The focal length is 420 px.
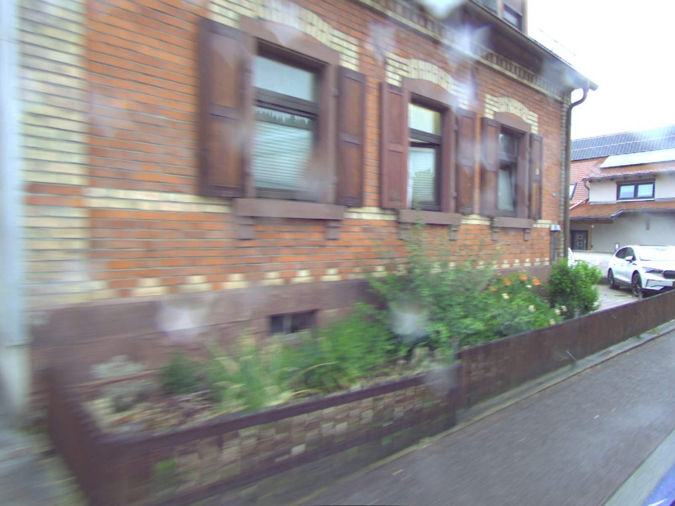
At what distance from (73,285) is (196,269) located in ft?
3.06

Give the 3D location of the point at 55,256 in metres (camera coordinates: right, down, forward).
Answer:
(-2.05, 0.02, 3.17)

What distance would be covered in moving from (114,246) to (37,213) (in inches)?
21.7

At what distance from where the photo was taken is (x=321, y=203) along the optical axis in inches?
182

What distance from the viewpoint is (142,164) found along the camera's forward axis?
11.7 ft

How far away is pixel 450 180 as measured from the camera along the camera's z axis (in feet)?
20.2

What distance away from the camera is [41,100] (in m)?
3.09

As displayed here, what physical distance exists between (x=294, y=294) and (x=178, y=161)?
1.68m

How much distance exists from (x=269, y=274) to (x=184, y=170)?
4.09ft

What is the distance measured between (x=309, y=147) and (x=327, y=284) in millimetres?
1534

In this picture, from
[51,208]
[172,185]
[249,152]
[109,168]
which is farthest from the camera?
[249,152]

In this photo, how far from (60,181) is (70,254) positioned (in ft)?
1.70

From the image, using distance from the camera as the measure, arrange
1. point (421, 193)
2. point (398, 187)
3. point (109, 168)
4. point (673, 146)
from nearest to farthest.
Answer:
point (109, 168) < point (398, 187) < point (421, 193) < point (673, 146)

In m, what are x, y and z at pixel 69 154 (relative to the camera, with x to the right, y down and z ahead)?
(-1.98, -0.70, 3.20)

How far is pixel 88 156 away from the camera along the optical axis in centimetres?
333

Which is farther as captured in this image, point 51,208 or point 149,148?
point 149,148

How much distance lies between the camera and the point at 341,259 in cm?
493

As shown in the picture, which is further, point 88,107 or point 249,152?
point 249,152

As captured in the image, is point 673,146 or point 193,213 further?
point 673,146

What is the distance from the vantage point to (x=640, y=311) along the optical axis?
19.1 ft

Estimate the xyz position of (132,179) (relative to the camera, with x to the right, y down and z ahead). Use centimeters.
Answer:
(-169, -58, 355)

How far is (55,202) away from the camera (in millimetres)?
3169

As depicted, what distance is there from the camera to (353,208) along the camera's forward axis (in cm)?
502
